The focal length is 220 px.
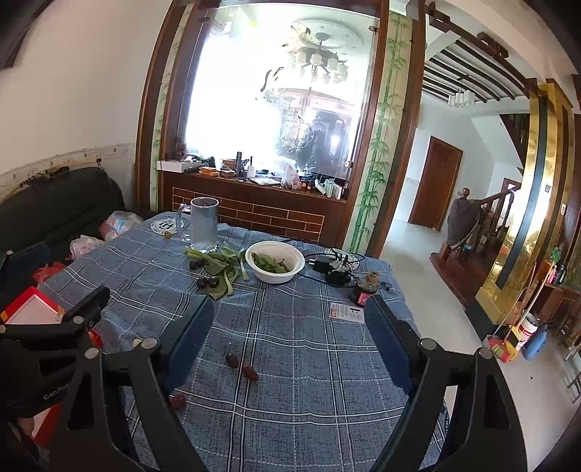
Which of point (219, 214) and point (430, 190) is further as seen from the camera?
point (430, 190)

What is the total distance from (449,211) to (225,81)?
5.05 metres

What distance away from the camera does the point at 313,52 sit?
3.333 ft

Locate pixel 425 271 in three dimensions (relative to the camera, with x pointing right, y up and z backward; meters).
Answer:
(1.805, -0.417, -2.516)

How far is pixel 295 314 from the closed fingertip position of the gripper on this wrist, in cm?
35.4

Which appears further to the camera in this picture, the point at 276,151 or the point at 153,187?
the point at 153,187

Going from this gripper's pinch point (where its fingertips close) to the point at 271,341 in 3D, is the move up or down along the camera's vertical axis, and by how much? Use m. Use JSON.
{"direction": "down", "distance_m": 0.148}

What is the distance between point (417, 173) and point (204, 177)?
437.5 cm

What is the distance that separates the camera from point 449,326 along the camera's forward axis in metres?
1.56

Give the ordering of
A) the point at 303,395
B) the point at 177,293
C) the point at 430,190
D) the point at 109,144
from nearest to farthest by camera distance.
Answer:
the point at 303,395, the point at 177,293, the point at 109,144, the point at 430,190

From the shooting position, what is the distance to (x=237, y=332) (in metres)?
0.38

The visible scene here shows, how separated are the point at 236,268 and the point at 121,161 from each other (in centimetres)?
154.3

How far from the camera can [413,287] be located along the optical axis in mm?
2106

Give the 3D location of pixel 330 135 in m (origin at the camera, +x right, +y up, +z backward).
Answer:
(0.259, 0.629, -1.230)

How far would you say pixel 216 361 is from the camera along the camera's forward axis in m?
0.32

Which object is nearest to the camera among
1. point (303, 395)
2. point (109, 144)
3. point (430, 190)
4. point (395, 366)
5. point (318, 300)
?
point (395, 366)

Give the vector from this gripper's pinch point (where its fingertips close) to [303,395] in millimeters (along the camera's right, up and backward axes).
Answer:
(23, -203, -154)

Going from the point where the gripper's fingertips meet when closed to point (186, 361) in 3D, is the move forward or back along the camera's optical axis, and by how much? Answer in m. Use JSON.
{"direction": "back", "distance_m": 0.052}

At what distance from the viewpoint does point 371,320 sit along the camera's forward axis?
107mm

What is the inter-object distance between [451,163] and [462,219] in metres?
2.38

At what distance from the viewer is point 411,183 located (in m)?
4.09

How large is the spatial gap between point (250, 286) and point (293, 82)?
1.22m

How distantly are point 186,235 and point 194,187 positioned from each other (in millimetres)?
679

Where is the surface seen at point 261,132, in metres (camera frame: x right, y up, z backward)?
(-0.158, 0.658, -1.258)

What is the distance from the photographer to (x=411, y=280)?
88.68 inches

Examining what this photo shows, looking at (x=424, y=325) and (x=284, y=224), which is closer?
(x=284, y=224)

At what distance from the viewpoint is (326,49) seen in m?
1.00
